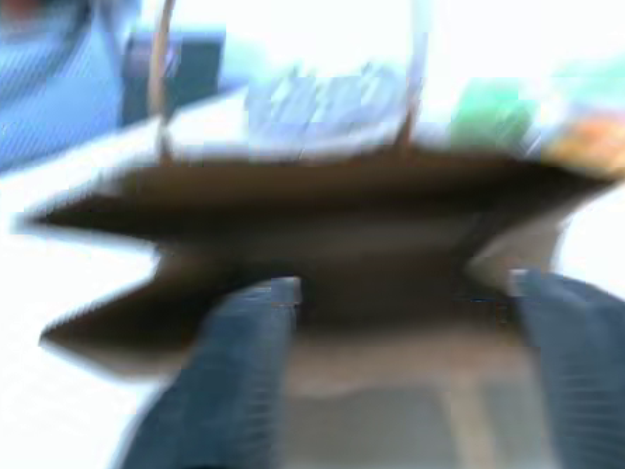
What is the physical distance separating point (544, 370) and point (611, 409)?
0.020 m

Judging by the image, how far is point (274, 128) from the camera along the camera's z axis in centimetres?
62.3

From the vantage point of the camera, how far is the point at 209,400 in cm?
6.7

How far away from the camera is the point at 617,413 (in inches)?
2.49

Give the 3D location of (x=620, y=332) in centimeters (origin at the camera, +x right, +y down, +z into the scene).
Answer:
(4.1, 1.3, 7.1)

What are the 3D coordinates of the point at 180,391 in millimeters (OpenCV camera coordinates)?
(-16, 19, 69)

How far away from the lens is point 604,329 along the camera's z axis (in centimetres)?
7.2

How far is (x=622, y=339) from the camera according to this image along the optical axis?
0.230 feet

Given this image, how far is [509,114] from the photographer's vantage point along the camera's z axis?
1.572 feet

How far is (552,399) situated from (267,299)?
4.6cm

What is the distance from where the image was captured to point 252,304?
0.086 m

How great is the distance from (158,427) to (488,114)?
477 mm

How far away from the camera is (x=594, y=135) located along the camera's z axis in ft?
1.371

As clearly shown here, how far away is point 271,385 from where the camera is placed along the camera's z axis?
8.0 centimetres

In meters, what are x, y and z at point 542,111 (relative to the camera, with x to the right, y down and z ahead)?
(0.198, -0.106, 0.461)

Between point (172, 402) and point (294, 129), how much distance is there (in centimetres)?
56.2
